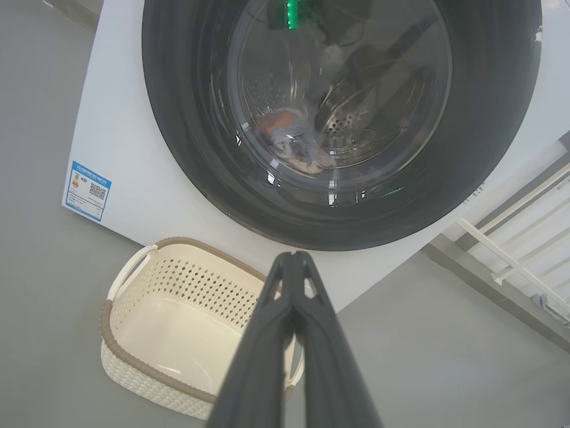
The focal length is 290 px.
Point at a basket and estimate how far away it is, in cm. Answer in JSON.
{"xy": [184, 292], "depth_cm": 55.1}
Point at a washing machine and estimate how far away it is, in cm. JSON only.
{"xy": [334, 104], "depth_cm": 42.8}
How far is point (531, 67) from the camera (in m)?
0.315
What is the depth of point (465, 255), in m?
1.603
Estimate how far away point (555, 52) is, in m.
0.334
